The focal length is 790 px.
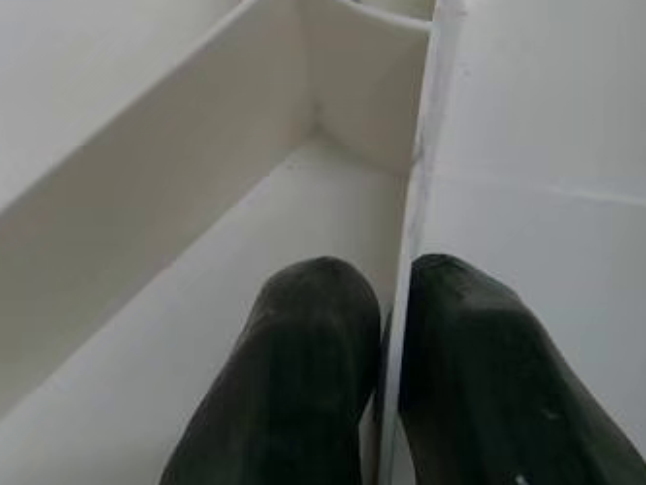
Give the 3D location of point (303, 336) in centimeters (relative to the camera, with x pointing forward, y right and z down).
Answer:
(7.2, -0.2, 0.9)

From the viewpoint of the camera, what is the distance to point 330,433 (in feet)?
0.21

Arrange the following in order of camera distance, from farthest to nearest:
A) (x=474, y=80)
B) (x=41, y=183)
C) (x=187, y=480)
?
(x=474, y=80)
(x=41, y=183)
(x=187, y=480)

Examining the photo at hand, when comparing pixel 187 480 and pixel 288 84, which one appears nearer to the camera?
pixel 187 480

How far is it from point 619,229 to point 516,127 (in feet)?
0.08

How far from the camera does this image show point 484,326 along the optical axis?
0.243 feet

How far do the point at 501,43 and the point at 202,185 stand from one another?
0.06 metres

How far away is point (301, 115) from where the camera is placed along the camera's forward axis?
5.34 inches

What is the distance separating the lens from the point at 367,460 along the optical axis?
84mm

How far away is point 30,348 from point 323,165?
0.06m

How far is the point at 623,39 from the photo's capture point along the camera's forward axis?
14.3cm

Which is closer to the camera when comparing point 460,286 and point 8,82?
point 460,286

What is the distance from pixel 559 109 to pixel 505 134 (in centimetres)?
1.1

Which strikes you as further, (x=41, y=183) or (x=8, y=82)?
(x=8, y=82)

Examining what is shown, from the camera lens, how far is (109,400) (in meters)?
0.12

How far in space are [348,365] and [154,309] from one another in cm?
6.5

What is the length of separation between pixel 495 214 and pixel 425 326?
0.175 feet

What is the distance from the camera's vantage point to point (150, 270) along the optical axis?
131 mm

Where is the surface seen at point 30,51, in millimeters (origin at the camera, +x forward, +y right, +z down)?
(164, -62, -40)

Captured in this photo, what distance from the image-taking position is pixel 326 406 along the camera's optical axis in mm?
67

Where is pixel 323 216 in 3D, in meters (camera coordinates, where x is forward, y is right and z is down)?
(0.134, 0.000, -0.005)

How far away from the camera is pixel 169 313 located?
129mm

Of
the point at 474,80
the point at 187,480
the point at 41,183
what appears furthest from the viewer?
the point at 474,80
